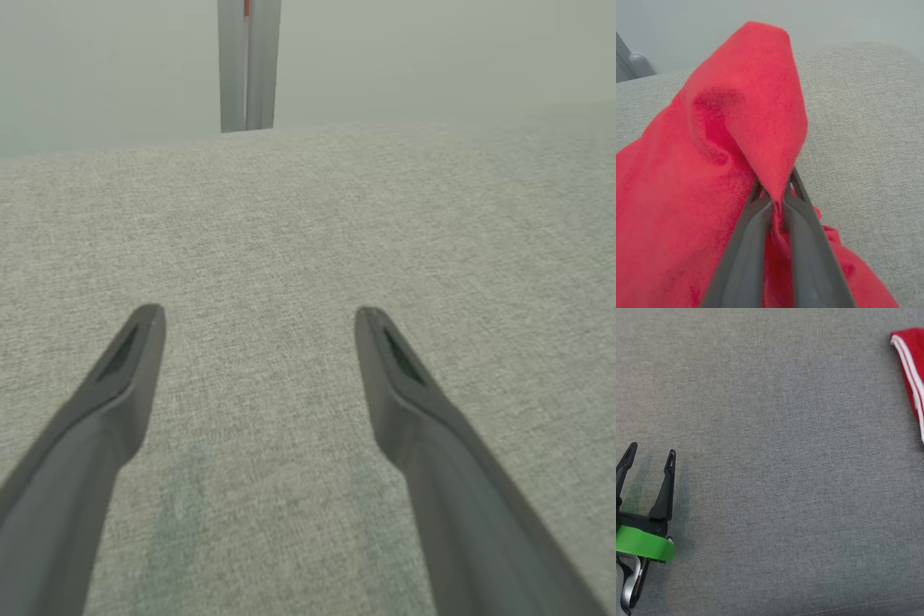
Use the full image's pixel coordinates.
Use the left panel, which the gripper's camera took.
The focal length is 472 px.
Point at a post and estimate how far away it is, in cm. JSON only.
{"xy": [259, 49], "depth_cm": 58.5}
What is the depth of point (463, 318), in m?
0.17
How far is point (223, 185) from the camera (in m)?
0.26
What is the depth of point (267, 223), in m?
0.22
